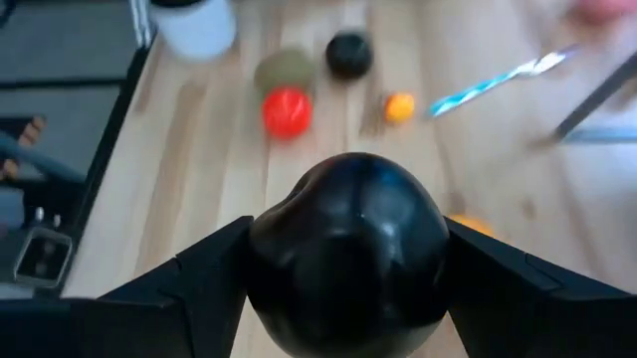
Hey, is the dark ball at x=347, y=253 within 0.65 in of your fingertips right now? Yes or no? no
